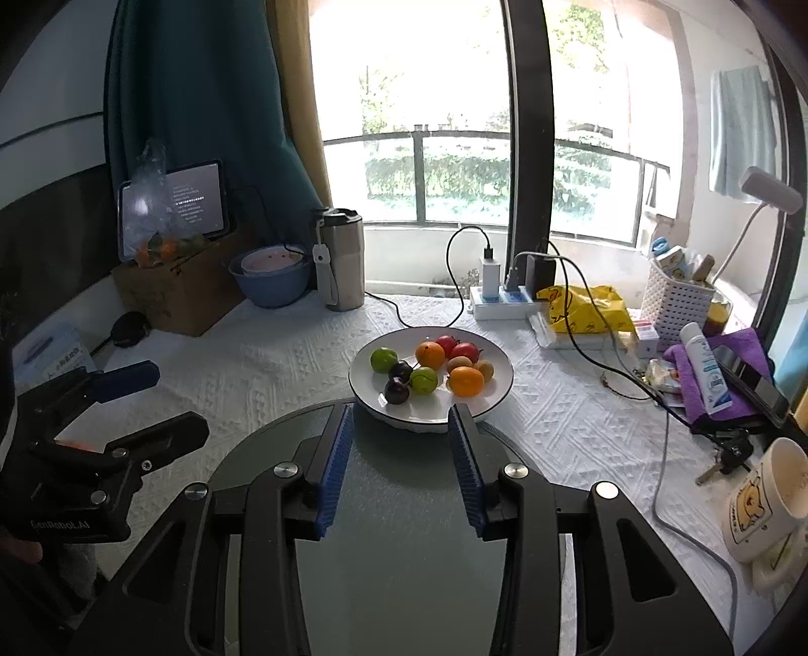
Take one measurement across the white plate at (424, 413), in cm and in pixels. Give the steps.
Physical span ≈ 17.3 cm
Edge pixels: (349, 379), (512, 379)
Span in pixels = 512 - 349 = 163 px
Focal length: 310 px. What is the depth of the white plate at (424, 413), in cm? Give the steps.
Depth = focal length · physical span / span in pixels = 310 · 17.3 / 163 = 32.9 cm
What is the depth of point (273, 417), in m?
0.315
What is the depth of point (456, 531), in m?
0.199
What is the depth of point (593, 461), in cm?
23.4
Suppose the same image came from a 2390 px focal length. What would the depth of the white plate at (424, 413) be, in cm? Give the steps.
Depth = focal length · physical span / span in pixels = 2390 · 17.3 / 163 = 253.7 cm
